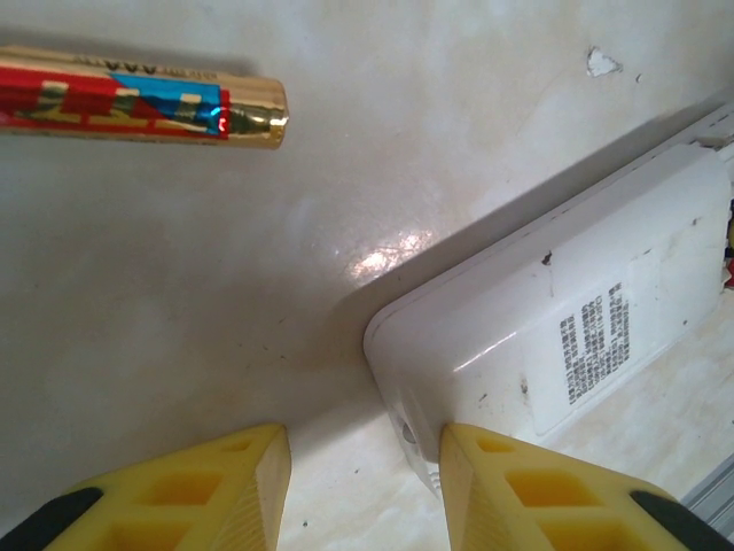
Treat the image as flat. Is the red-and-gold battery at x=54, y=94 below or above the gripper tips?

above

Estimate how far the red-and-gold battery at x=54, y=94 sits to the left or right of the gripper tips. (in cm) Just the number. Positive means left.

3.6

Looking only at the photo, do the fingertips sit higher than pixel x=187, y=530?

yes

